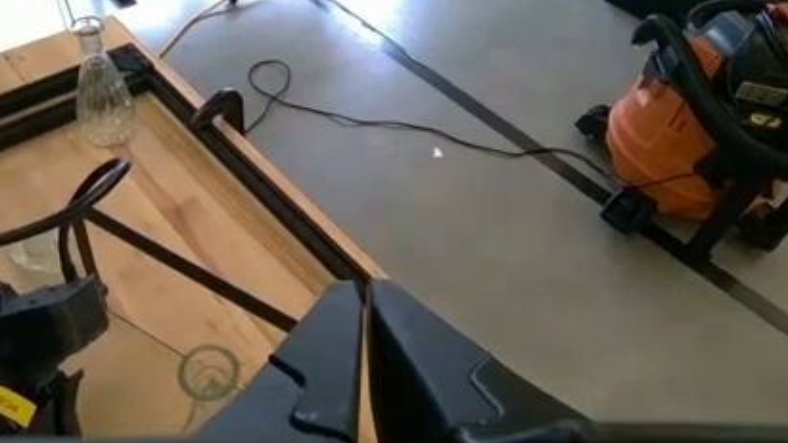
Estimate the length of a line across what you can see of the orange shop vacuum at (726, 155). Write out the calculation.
Physical span ≈ 69.5 cm
Edges: (690, 14), (749, 242)
Span in the image = sqrt((749 - 690)^2 + (242 - 14)^2) = 236 px
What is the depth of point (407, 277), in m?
1.69
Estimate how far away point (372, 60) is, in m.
2.38
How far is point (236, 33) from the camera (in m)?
2.46
